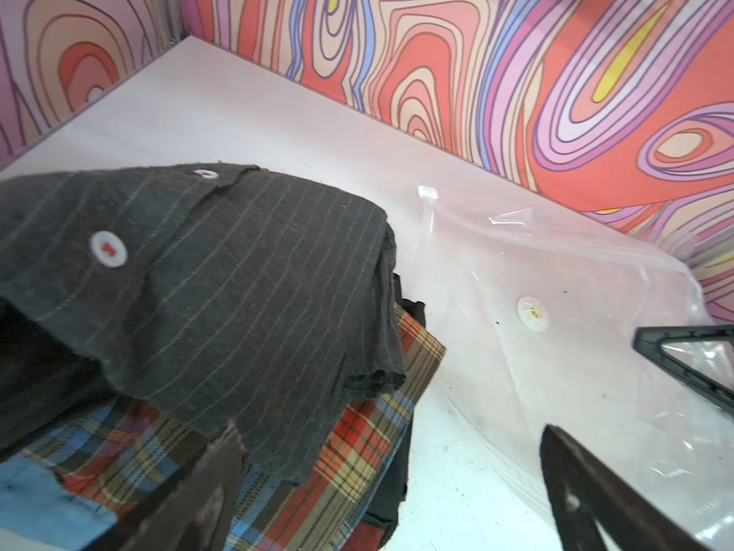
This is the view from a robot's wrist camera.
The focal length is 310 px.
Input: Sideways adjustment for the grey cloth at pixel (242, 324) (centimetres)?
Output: That's 6.9 cm left.
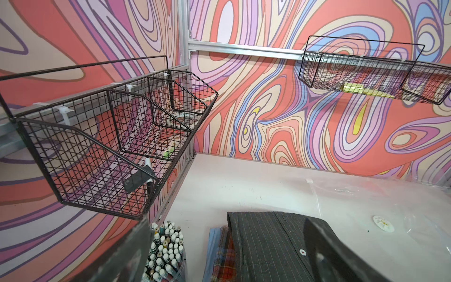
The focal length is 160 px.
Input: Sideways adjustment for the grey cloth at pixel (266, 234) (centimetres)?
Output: That's 8.5 cm right.
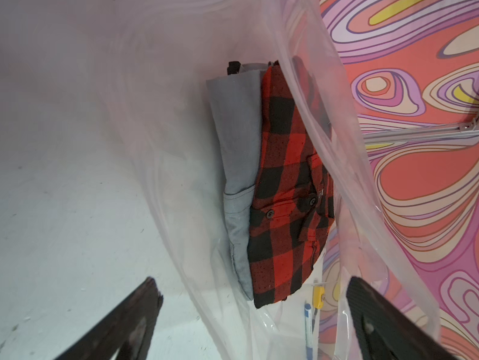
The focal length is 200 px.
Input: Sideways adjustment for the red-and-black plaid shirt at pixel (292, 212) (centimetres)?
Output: That's 6.3 cm right.
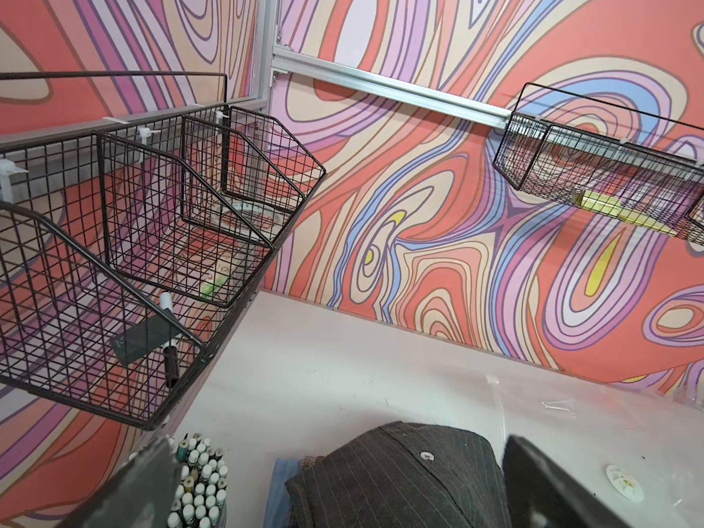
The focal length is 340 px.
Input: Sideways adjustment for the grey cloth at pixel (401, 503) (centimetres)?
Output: That's 4.9 cm right.
